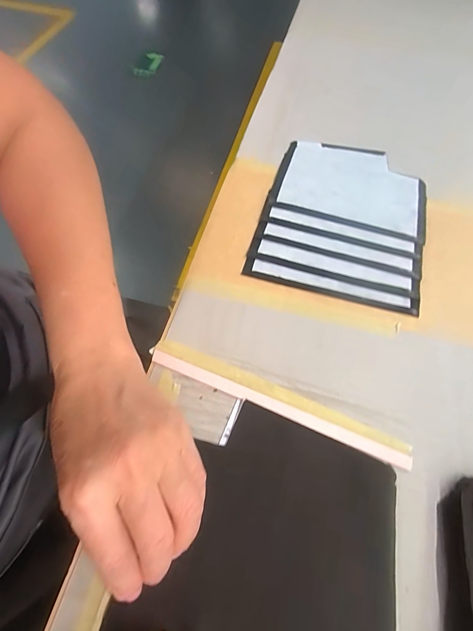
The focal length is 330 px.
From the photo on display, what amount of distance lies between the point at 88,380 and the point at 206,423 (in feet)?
0.311

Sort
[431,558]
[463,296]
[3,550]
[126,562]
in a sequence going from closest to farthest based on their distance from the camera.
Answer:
[126,562], [431,558], [3,550], [463,296]

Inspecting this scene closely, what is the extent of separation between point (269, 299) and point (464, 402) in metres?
0.185

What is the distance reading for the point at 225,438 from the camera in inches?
10.17

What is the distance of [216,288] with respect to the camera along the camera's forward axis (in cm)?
31.8

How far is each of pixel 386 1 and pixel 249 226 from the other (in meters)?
0.736

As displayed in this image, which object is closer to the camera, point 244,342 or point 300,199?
point 244,342

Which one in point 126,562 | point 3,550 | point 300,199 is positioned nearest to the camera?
point 126,562

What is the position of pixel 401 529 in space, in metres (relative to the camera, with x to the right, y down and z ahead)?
(0.115, 0.147, 0.234)

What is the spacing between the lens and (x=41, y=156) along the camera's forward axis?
24.1cm

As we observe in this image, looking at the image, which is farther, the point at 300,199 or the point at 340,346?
the point at 300,199

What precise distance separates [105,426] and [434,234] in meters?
0.396

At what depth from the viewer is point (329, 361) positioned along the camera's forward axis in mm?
287

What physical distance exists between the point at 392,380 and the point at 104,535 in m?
0.231

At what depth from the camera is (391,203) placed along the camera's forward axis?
355mm

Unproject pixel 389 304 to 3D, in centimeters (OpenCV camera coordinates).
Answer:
(14.7, -1.1, 31.0)

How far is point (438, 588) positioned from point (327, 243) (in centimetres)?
28.0

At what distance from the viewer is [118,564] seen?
0.608 ft

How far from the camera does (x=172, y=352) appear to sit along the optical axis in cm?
28.5

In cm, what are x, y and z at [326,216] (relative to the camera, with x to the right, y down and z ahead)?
(9.9, -10.8, 35.2)

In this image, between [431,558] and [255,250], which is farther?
[255,250]

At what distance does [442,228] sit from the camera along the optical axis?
0.374 meters

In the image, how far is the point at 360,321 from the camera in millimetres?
304
